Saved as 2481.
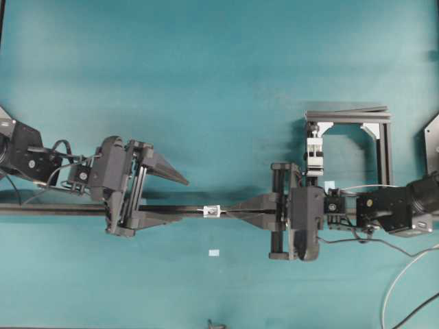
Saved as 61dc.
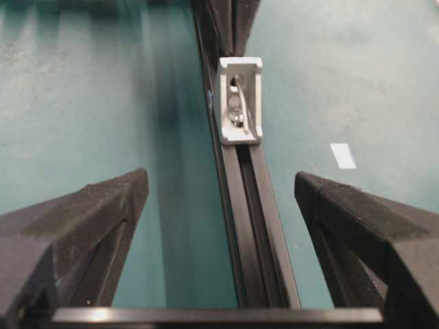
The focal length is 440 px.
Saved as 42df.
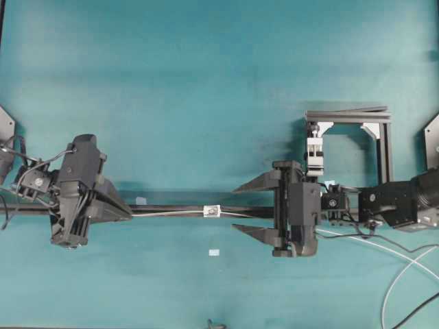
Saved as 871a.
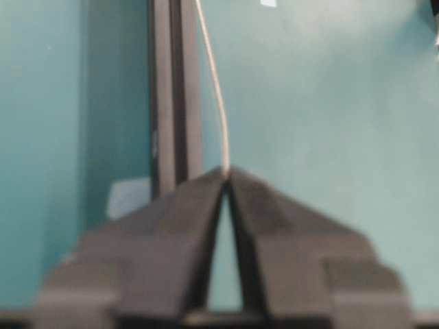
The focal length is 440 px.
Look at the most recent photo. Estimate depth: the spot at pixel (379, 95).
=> ~28.4 centimetres.
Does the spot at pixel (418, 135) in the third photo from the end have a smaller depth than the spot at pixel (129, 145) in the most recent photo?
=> No.
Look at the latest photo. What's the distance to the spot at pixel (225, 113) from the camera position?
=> ~24.3 centimetres.
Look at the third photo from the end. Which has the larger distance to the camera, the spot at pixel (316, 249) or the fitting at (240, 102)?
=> The fitting at (240, 102).
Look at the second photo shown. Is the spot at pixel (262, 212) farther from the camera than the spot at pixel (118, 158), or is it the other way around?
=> The spot at pixel (118, 158).
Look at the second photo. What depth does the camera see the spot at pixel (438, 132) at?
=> ~27.1 centimetres.
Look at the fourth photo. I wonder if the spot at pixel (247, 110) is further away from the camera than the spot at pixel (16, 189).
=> Yes.
